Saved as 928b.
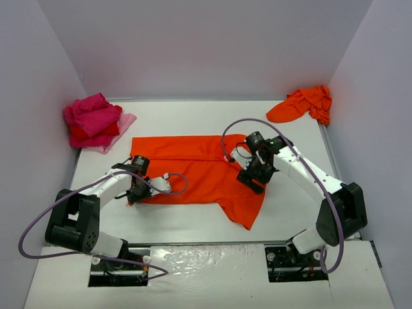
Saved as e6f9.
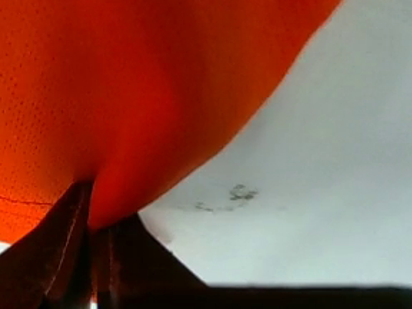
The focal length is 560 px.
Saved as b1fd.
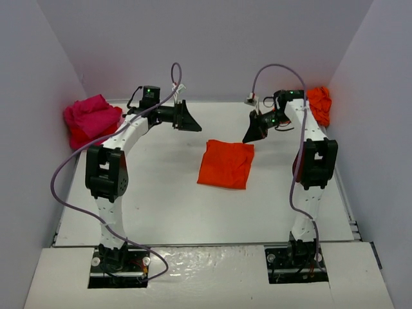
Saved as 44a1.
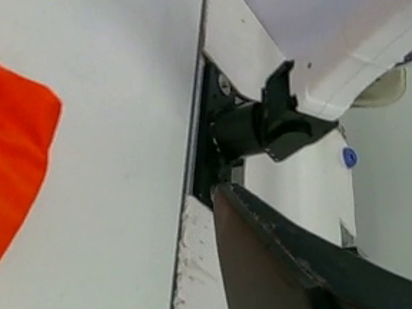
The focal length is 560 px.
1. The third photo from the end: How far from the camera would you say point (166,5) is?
It's about 10.4 centimeters away.
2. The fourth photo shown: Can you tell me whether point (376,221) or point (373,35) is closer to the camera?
Point (373,35), by the look of it.
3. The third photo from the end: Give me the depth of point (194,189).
Looks like 14.2 centimeters.
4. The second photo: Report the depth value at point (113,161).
Roughly 13.2 centimeters.
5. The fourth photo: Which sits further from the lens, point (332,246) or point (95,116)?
I think point (95,116).
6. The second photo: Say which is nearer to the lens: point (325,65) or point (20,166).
Point (325,65) sits closer.
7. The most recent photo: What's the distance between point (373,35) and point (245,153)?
Roughly 22.5 centimeters in a straight line.
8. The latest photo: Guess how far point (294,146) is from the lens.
The depth is 63.8 centimeters.
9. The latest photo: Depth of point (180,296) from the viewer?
Around 56.1 centimeters.
